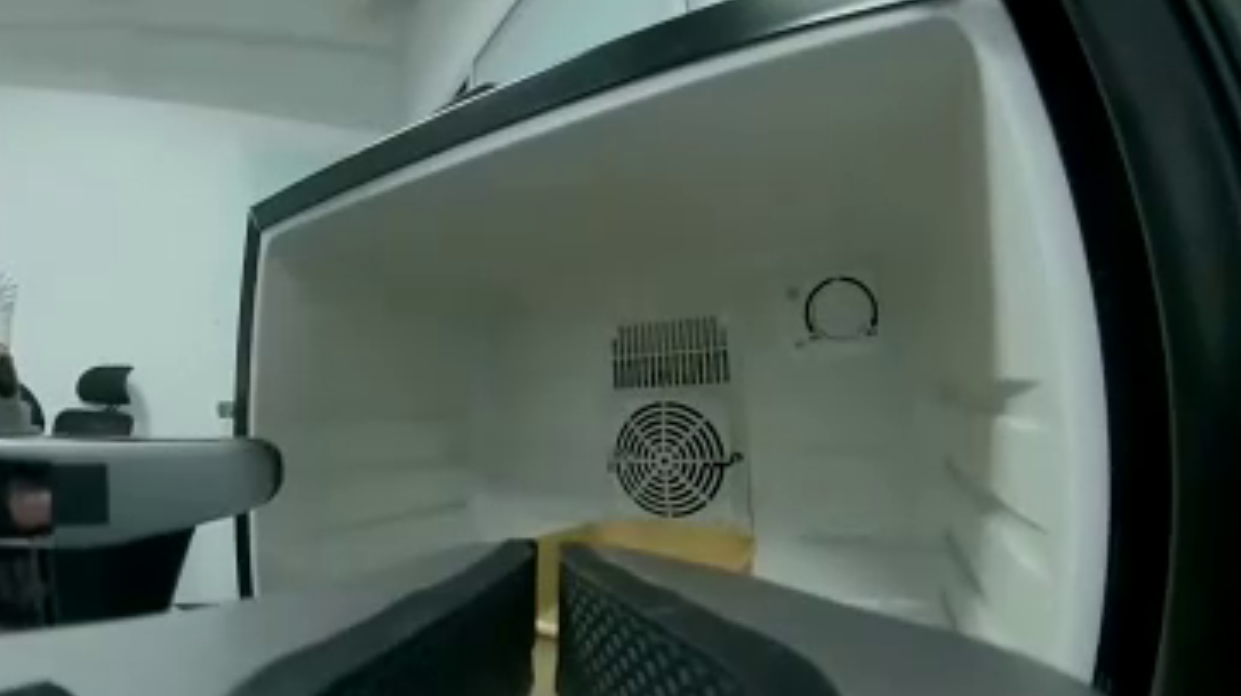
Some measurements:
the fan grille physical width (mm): 84
